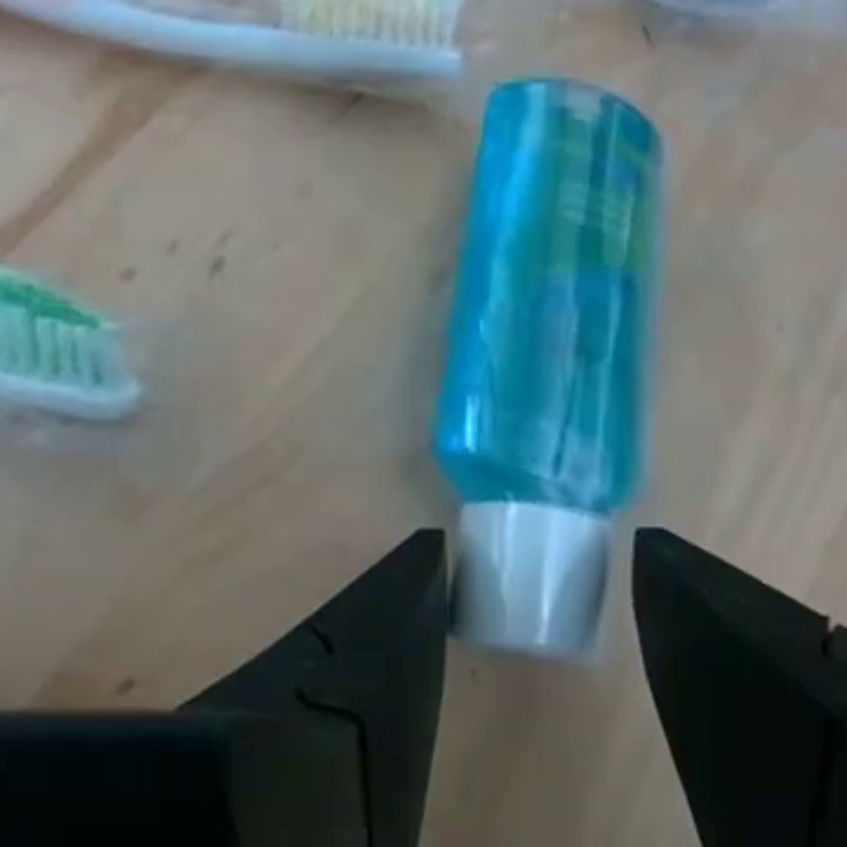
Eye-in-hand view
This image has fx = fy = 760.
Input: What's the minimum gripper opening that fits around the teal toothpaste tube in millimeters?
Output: 28 mm.
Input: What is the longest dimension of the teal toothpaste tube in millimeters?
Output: 81 mm.
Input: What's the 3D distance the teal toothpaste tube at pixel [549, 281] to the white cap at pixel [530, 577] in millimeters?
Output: 41 mm.
